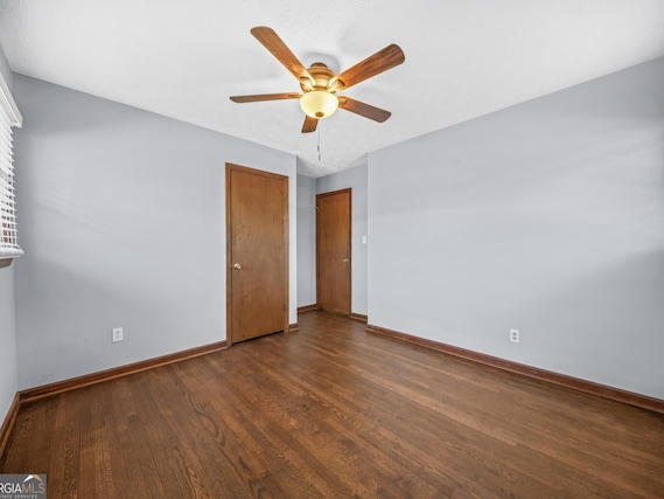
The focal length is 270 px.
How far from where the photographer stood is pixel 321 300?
5004 millimetres

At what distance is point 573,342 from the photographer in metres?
2.13

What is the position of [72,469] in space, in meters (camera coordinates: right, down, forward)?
(-1.34, 1.14, 1.49)

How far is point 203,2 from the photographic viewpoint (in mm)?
1474

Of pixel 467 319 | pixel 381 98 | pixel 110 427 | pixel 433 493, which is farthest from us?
pixel 467 319

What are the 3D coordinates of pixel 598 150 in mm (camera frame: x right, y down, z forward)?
(2079, -771, 2016)

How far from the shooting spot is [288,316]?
3793 mm

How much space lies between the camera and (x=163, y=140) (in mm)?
2790

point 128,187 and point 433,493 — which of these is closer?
point 433,493

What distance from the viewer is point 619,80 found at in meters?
1.93

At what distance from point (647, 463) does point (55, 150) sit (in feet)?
14.5

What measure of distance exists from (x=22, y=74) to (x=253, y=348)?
3.00m

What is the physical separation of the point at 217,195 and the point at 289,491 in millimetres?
2765

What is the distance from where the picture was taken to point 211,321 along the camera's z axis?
3125mm

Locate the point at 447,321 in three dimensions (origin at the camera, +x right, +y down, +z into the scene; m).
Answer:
(1.28, 0.80, 2.93)

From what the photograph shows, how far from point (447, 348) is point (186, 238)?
9.95 feet

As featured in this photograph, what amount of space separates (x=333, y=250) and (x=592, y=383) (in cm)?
355

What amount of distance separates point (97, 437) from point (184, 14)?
2524 millimetres

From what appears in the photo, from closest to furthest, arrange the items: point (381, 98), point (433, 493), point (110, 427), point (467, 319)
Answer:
point (433, 493) < point (110, 427) < point (381, 98) < point (467, 319)

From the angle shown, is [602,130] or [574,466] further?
[602,130]

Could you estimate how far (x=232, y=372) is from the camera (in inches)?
102

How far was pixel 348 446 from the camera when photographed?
1574 mm

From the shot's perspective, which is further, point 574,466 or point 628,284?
point 628,284
